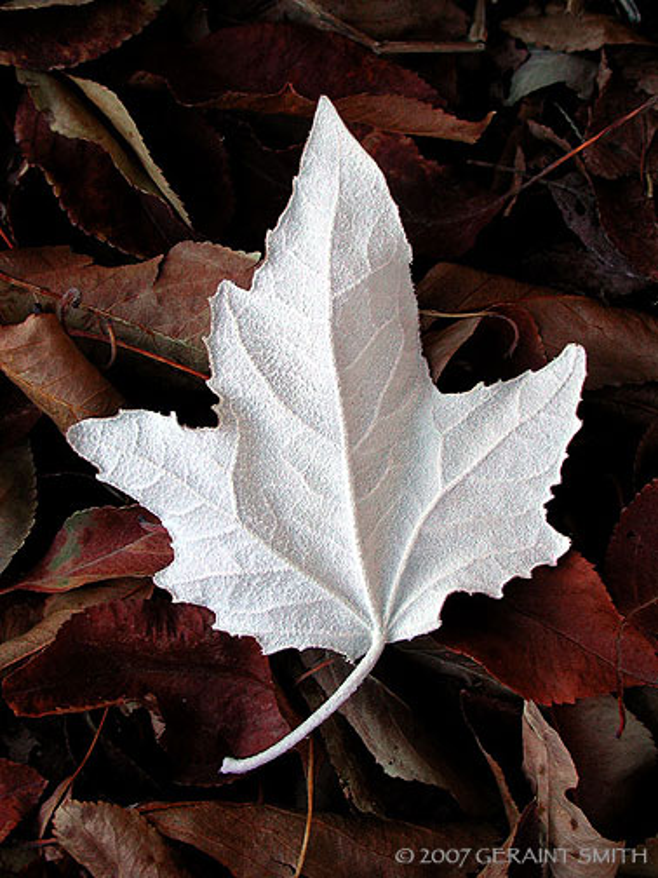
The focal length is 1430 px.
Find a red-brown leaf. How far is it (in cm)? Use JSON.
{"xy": [101, 549], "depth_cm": 19.6}
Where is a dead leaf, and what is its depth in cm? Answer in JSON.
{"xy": [310, 79], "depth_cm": 20.4}
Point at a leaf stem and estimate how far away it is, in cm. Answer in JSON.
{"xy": [314, 716], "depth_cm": 18.4}
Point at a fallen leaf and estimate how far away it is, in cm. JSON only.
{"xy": [340, 445], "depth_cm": 17.9}
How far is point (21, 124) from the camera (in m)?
0.200
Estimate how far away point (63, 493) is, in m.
0.207
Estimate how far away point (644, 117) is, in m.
0.205
